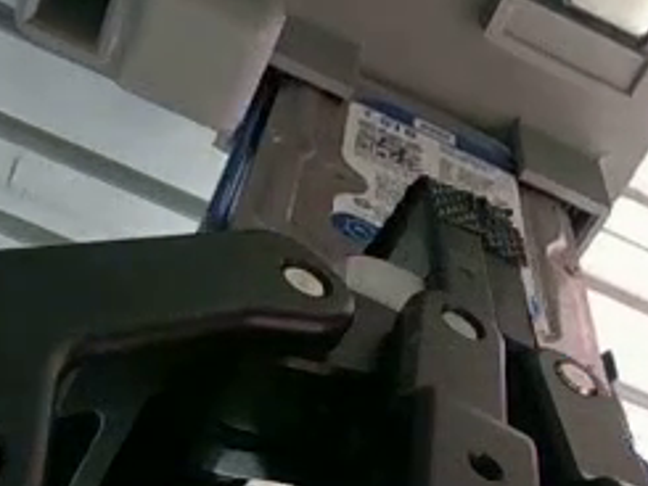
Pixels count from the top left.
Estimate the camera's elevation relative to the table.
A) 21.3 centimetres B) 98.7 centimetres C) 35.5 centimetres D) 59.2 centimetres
C
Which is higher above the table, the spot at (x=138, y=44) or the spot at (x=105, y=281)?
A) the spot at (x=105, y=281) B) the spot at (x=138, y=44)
A
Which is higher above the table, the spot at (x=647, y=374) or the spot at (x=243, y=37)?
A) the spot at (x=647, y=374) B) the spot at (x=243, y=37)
B
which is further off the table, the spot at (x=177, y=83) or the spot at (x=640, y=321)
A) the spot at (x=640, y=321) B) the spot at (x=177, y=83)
B
